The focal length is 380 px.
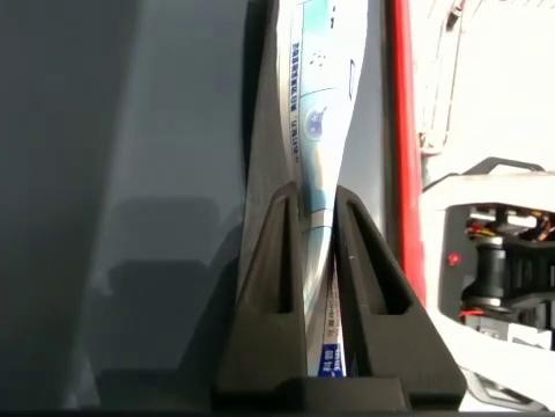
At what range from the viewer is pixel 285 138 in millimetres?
139

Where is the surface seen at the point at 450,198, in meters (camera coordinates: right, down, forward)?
(0.331, -0.019, 0.716)

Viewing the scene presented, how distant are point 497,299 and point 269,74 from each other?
28.22 inches

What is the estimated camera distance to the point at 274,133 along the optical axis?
146mm

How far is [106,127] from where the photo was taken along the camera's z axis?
0.19m

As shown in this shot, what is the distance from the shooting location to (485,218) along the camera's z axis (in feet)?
2.40

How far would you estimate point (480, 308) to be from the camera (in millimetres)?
699

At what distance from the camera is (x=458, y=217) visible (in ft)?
2.41

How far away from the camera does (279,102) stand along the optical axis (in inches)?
5.70

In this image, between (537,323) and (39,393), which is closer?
(39,393)

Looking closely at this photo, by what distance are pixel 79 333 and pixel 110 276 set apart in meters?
0.03

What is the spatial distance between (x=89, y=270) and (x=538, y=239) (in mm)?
808

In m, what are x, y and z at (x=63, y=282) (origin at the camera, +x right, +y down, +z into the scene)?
(-0.095, 0.033, 0.169)

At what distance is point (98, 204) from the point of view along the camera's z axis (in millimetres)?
179

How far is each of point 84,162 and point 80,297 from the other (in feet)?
0.21

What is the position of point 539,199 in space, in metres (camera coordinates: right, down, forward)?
(0.488, -0.016, 0.689)

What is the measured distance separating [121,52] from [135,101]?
0.03 meters

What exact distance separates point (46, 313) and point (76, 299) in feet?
0.04

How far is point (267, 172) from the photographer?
0.15m
